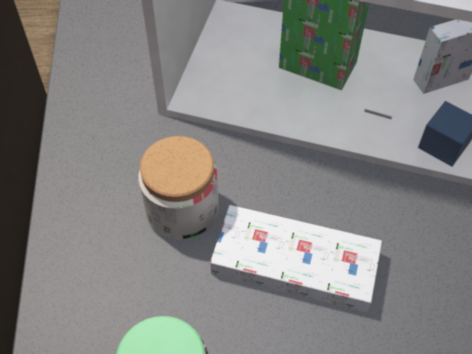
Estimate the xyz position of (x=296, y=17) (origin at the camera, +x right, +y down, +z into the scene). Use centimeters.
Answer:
(7.5, -19.7, 83.7)

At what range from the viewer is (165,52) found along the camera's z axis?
0.821 metres

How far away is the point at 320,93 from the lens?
0.900 meters

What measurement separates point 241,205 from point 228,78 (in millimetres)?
194

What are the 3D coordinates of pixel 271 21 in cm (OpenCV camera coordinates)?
(5.0, -22.3, 97.6)

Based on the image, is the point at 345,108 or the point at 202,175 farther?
the point at 345,108

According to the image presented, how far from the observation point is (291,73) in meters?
0.920

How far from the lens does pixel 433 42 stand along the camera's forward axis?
0.837 metres

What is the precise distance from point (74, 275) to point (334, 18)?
0.427m

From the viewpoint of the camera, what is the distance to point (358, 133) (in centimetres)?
86.2

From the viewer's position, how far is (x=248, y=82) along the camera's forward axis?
91.1 cm

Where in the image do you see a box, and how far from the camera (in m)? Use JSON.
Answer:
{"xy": [445, 56], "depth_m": 0.847}

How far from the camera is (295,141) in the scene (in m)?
0.861

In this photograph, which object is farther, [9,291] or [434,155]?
[9,291]

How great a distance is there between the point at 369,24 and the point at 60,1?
461 mm

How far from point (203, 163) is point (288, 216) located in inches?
5.43

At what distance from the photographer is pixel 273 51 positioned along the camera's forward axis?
94.3 cm

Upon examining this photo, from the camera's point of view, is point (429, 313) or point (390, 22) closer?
point (429, 313)
